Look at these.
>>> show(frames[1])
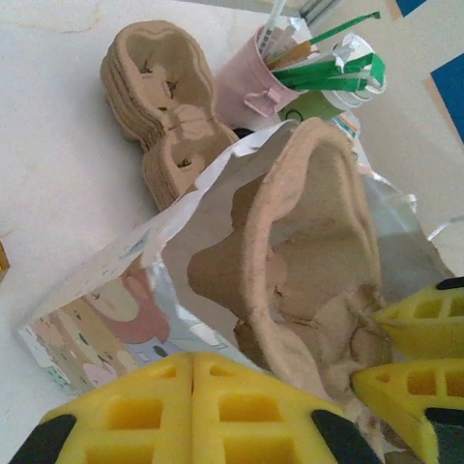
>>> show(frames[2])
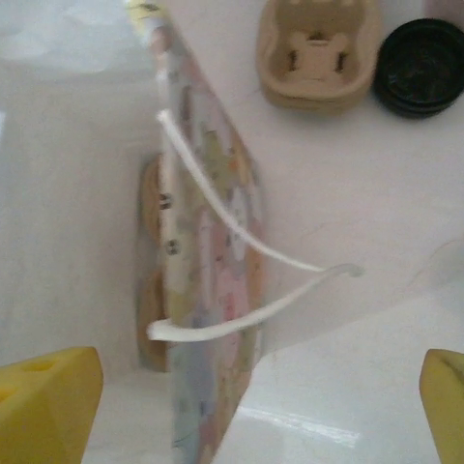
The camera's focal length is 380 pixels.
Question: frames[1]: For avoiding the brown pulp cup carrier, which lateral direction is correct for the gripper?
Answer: right

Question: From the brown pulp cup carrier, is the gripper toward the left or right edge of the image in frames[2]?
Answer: left

